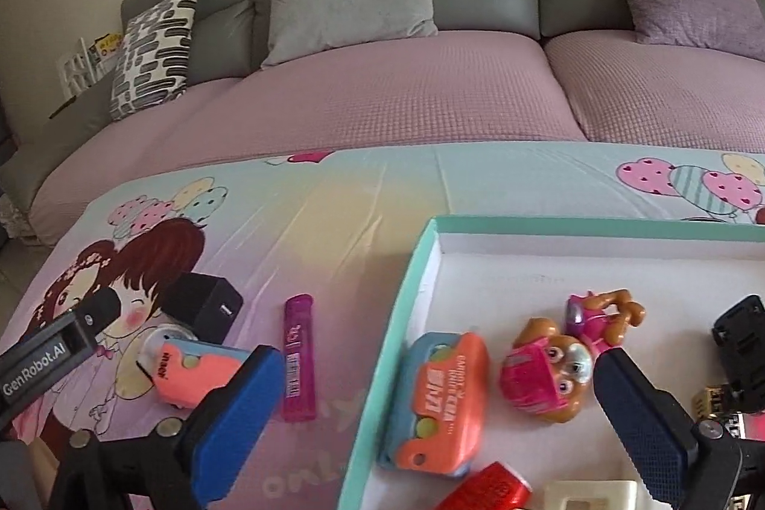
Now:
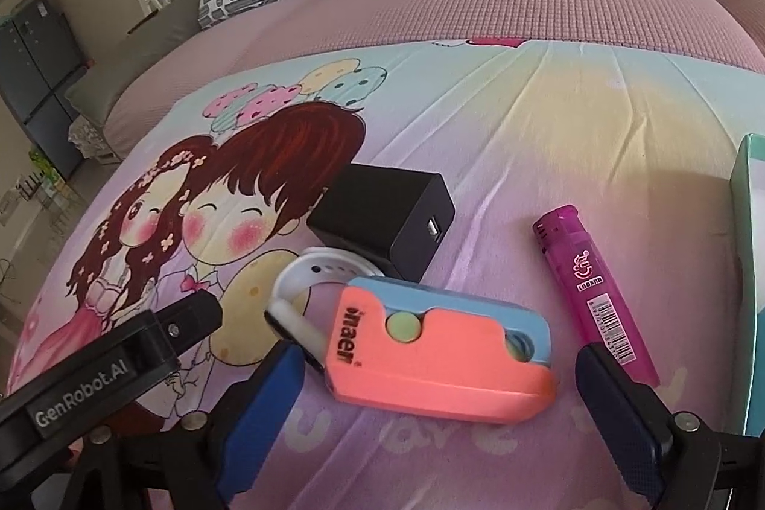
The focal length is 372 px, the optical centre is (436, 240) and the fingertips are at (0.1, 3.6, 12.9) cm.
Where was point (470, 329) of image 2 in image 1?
[223, 365]
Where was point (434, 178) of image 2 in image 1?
[220, 280]
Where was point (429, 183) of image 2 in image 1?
[217, 283]
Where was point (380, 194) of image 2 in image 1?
[193, 291]
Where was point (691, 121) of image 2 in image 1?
[420, 209]
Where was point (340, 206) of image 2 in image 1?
[174, 297]
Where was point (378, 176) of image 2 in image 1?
[194, 280]
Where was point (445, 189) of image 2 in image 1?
[231, 286]
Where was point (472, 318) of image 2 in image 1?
[225, 359]
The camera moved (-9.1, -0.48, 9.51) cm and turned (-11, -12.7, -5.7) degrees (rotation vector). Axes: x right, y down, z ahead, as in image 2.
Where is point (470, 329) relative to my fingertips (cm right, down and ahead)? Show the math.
Match in image 1: (223, 365)
Lens distortion: too large to triangulate
Depth ~ 10.9 cm
Right of the camera = (x - centre x) * depth / focal length = (470 - 436) * 10.9 / 372 = 1.0 cm
Down from the camera = (y - centre y) * depth / focal length = (329 - 240) * 10.9 / 372 = 2.6 cm
From the fingertips = (right, down, depth) - fingertips = (1.0, 2.6, 10.9) - (0.1, 3.6, 12.9) = (0.9, -1.0, -2.0) cm
Between the fingers? maybe
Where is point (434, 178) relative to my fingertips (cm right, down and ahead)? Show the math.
Match in image 1: (220, 280)
Lens distortion: too large to triangulate
Depth ~ 14.5 cm
Right of the camera = (x - centre x) * depth / focal length = (434 - 436) * 14.5 / 372 = -0.1 cm
Down from the camera = (y - centre y) * depth / focal length = (178 - 240) * 14.5 / 372 = -2.4 cm
From the fingertips = (right, down, depth) - fingertips = (-0.1, -2.4, 14.5) - (0.1, 3.6, 12.9) = (-0.2, -6.0, 1.6) cm
Between the fingers? no
